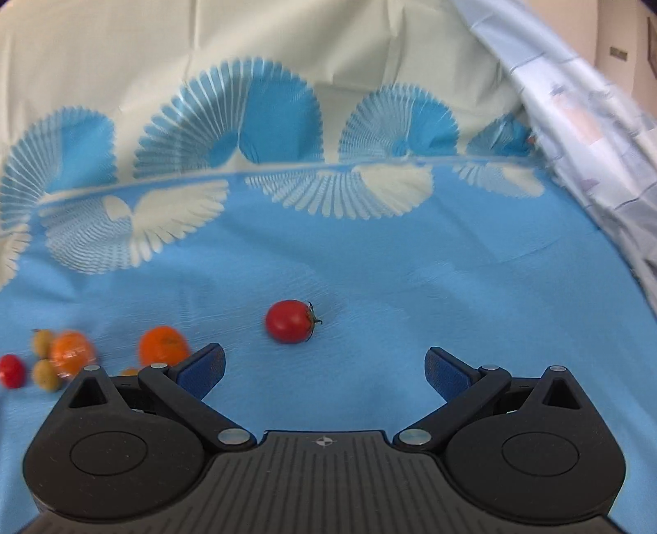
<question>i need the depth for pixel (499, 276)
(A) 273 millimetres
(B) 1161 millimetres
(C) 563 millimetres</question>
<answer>A</answer>
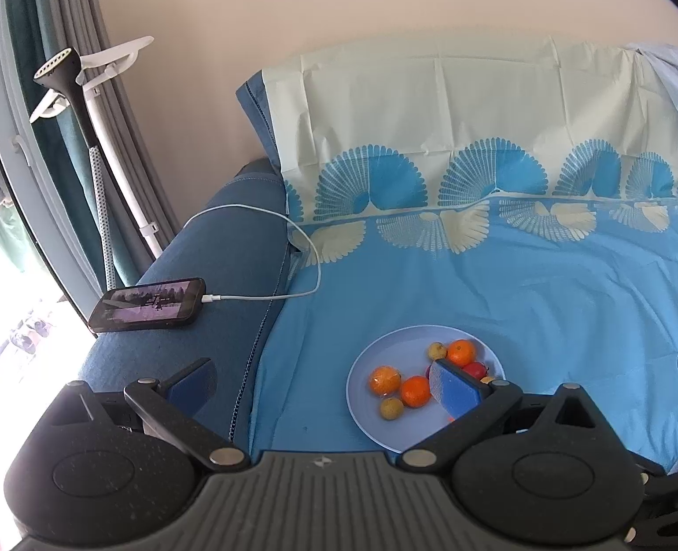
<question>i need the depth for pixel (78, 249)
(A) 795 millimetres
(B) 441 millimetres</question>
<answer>A</answer>
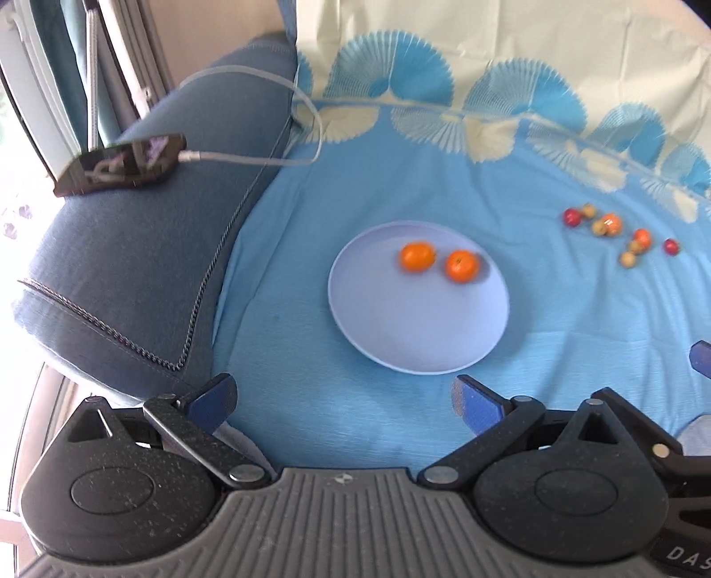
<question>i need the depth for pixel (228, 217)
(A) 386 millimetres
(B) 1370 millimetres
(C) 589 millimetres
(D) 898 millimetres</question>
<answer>A</answer>
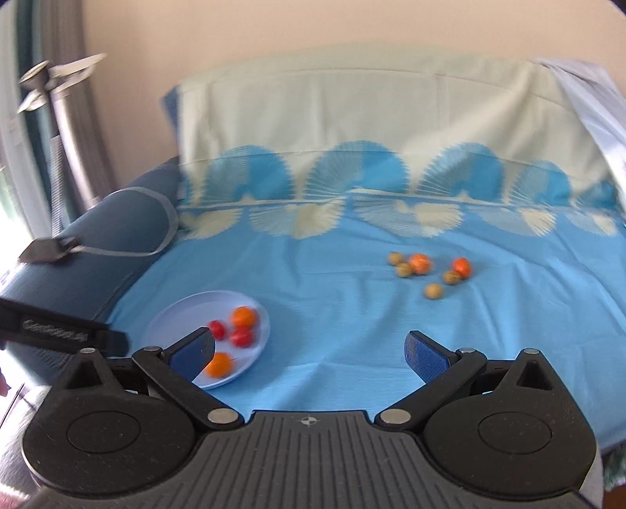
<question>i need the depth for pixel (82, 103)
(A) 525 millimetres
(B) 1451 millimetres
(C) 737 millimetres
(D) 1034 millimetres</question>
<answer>C</answer>
